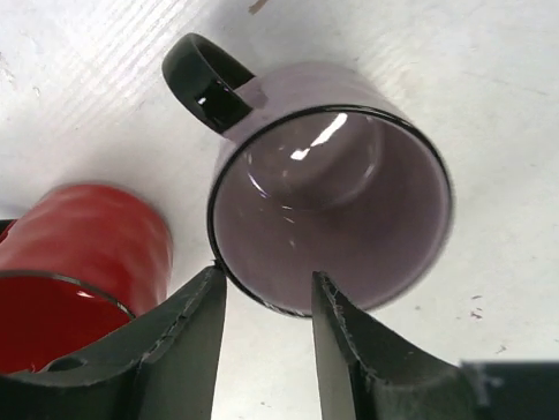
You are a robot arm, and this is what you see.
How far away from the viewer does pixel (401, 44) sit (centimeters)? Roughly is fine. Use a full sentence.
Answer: Looking through the camera, pixel (401, 44) is about 22 centimetres away.
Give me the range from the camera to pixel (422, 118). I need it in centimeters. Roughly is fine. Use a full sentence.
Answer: The z-distance from the camera to pixel (422, 118) is 23 centimetres.
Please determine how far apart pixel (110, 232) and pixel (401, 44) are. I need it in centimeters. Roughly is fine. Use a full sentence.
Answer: Pixel (110, 232) and pixel (401, 44) sit about 16 centimetres from each other.
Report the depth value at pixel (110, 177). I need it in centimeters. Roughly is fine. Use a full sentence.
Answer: Pixel (110, 177) lies at roughly 24 centimetres from the camera.
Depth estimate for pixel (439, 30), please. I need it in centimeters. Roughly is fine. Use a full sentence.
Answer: Pixel (439, 30) is at a depth of 21 centimetres.
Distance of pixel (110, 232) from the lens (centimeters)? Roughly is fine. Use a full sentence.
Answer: The distance between the camera and pixel (110, 232) comes out to 21 centimetres.
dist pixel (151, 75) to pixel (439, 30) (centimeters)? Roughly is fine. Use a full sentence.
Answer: The 3D distance between pixel (151, 75) and pixel (439, 30) comes to 14 centimetres.
